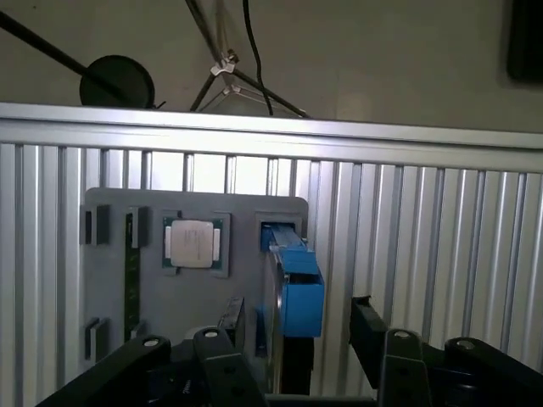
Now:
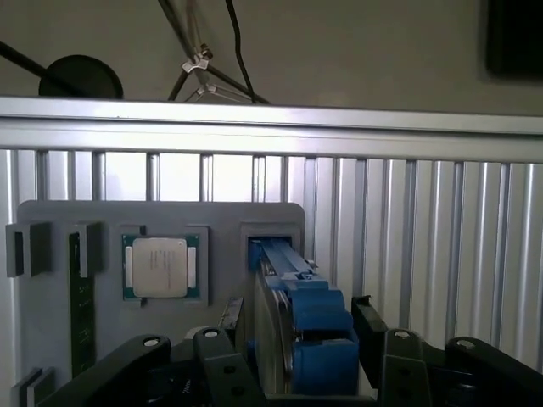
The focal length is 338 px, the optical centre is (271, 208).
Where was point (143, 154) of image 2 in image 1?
[181, 154]
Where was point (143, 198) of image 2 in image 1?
[180, 189]
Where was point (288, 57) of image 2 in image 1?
[310, 59]
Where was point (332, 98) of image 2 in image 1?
[351, 100]
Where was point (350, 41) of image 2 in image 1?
[371, 44]
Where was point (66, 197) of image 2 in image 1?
[121, 186]
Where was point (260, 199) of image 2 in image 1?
[273, 193]
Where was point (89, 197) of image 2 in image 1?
[138, 187]
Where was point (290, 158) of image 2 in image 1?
[298, 161]
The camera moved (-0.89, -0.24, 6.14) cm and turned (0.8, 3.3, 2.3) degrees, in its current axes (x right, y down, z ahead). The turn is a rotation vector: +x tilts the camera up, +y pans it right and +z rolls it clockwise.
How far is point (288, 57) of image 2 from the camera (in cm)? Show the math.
Match in image 1: (310, 59)
Lens distortion: small
Without the rotation = (310, 59) rotated by (-0.8, -3.3, -2.3) degrees = (284, 64)
Disparity in y = 64 − 57 = 7 px, too small to triangulate
Depth ≈ 108.2 cm
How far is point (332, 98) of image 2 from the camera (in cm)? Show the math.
Match in image 1: (351, 100)
Lens distortion: small
Without the rotation = (351, 100) rotated by (-0.8, -3.3, -2.3) degrees = (326, 104)
Disparity in x = 326 − 332 = -6 px, too small to triangulate
Depth ≈ 109.4 cm
